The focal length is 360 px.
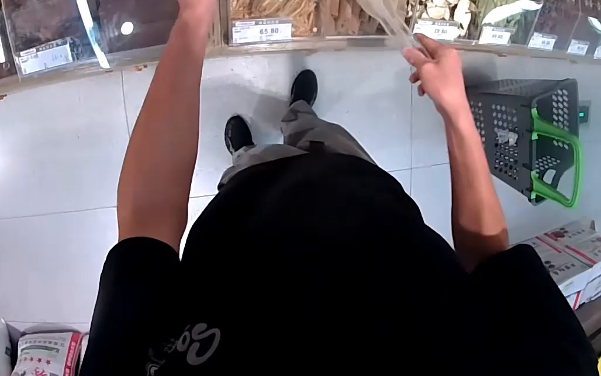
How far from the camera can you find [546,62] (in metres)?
1.472

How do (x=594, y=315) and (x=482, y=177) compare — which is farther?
(x=594, y=315)

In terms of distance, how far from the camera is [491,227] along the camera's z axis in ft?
1.366

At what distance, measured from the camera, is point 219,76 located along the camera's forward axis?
1274 mm

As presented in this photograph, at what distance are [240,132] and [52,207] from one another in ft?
2.870

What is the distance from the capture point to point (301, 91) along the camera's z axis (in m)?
1.371

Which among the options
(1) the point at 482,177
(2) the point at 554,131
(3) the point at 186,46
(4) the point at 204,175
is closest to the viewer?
(3) the point at 186,46

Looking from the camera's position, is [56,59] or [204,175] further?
[204,175]

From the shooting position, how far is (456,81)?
0.429 meters

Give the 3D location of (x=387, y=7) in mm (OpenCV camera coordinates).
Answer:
(135, -283, 503)

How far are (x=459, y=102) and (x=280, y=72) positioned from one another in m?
0.999

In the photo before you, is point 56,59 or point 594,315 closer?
point 56,59

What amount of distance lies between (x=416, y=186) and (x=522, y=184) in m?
0.594

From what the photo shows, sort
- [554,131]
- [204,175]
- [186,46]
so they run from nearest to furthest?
[186,46], [554,131], [204,175]

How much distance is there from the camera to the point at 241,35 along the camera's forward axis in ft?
1.810

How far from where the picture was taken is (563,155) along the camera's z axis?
1263mm

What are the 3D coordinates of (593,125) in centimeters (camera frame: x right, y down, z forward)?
(198.5, -39.0, 182.0)

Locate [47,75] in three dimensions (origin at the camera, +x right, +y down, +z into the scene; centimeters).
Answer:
(-89.4, -37.4, 98.8)

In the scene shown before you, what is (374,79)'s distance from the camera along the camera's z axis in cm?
137.4

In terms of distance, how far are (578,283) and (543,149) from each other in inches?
35.24

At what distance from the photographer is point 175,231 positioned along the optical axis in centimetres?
34.4

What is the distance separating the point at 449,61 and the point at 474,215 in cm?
20.8

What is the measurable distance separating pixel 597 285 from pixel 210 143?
2.322 meters
